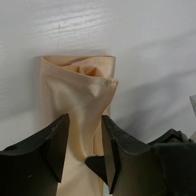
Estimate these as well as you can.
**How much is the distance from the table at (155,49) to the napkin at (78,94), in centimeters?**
12.8 centimeters

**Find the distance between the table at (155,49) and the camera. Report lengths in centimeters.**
22.1 centimeters

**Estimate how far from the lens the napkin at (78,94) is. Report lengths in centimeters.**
16.9 centimeters

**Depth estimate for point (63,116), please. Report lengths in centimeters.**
13.5 centimeters

